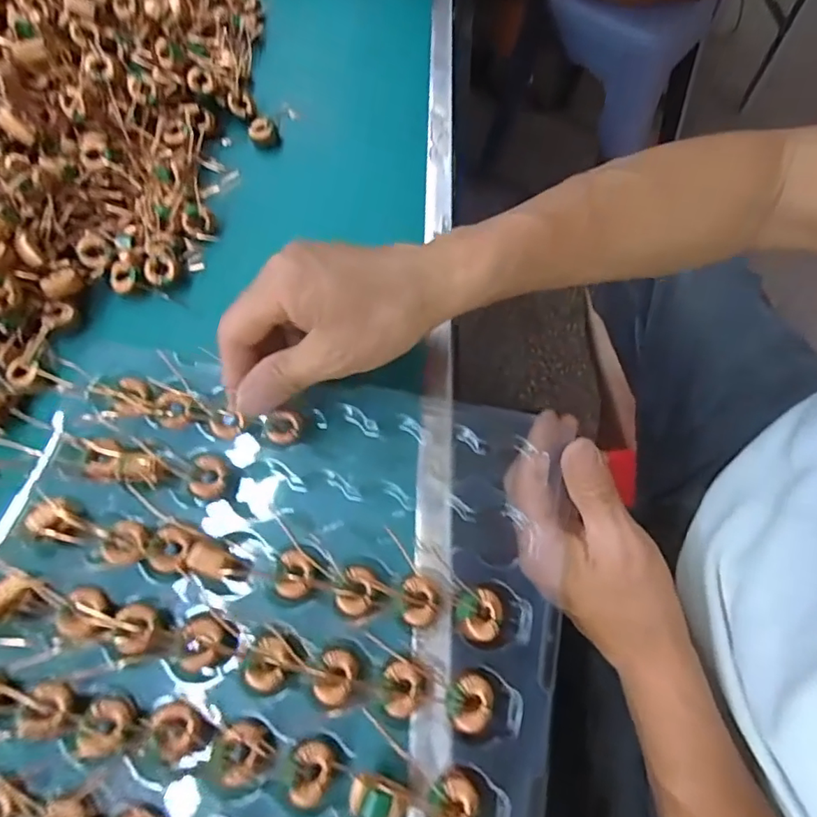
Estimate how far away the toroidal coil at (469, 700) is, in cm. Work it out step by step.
Opposite edges: (472, 670), (472, 737)
True size ≈ 3.0 cm
Apparent size = 737 - 670 = 67 px
Focal length ≈ 540 px
Depth = focal length · true size / apparent size = 540 · 3.0 / 67 = 24.2 cm
